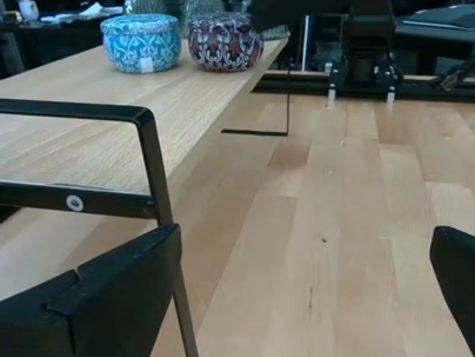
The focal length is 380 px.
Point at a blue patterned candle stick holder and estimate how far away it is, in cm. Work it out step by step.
Pixel: (141, 35)
Edges: (104, 43), (180, 43)
Size in the image = 180 − 104 = 76 px
Physical size ≈ 6.6 cm
Depth = focal length × physical size ÷ size in the image = 380 × 6.6 ÷ 76 = 33.0 cm
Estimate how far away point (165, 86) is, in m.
0.29
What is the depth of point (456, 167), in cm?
48.4
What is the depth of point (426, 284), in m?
0.31
